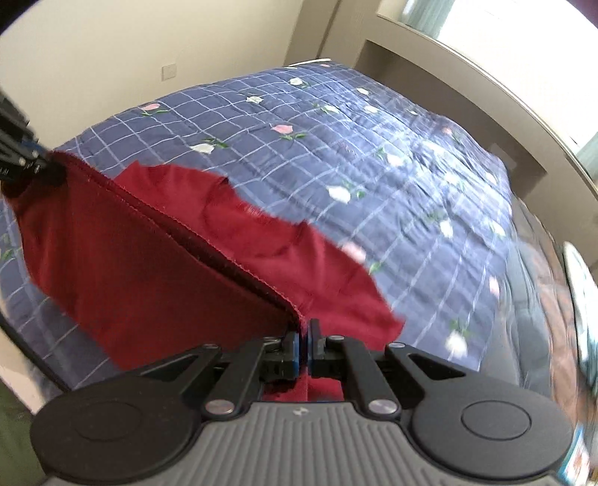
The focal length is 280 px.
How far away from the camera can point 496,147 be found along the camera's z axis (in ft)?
5.172

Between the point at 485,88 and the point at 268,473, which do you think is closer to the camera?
the point at 268,473

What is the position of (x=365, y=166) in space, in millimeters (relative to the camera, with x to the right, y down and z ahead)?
(143, -225, 622)

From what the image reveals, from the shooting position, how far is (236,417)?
0.054 meters

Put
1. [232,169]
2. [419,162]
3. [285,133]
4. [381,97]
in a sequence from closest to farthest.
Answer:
1. [232,169]
2. [285,133]
3. [419,162]
4. [381,97]

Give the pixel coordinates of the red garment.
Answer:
(130,269)

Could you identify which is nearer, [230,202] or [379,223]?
[230,202]

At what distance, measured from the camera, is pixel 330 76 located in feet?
3.033

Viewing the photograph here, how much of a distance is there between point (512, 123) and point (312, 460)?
1.764 m

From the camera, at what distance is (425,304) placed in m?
0.439

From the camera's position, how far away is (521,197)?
51.87 inches

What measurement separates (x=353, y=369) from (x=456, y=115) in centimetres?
213.6

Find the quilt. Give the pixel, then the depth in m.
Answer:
(373, 149), 0.685 m

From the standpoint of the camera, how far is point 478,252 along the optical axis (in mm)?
562

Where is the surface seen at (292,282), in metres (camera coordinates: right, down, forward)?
(-0.017, 0.028, 0.381)

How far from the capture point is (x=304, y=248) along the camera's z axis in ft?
1.372

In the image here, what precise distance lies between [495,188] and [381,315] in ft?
2.528

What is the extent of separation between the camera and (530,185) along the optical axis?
1.250 metres

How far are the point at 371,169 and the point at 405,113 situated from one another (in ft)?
1.778
